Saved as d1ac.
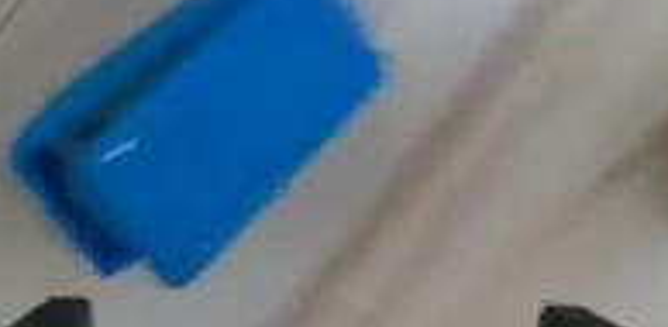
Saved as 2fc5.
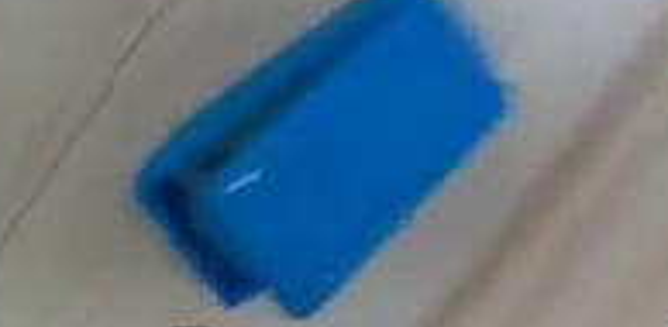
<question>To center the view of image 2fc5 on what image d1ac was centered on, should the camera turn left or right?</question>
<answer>right</answer>
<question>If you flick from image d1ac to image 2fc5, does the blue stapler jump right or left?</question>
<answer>right</answer>
